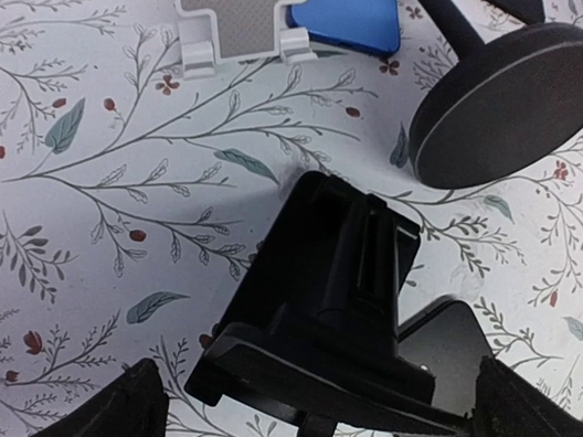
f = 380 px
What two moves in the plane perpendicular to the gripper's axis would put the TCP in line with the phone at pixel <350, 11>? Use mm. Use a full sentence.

Aligning the claw with the phone at pixel <350, 11> in gripper coordinates takes 18 millimeters right and 97 millimeters up.

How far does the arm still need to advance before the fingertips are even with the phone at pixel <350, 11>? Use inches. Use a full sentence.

The fingertips would draw level with the phone at pixel <350, 11> after a forward move of 6.7 inches.

